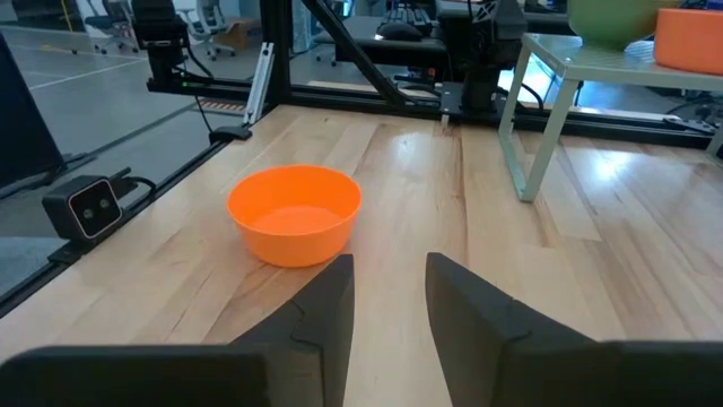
<question>In a straight line, how far is the orange bowl located at (295, 204) from the fingertips (centimeters)?</question>
<answer>29.1</answer>
